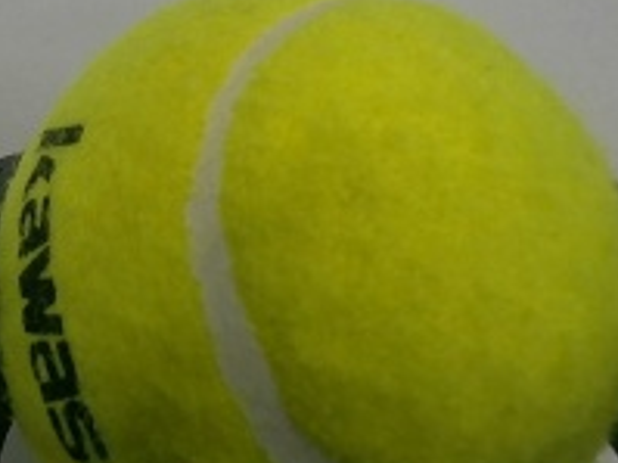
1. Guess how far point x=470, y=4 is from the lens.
17.6 cm
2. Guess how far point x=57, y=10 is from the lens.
13.9 cm
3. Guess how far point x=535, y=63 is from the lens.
17.7 cm
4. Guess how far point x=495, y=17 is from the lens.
17.7 cm
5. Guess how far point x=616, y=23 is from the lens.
19.0 cm
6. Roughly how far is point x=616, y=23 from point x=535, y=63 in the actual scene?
3.1 cm
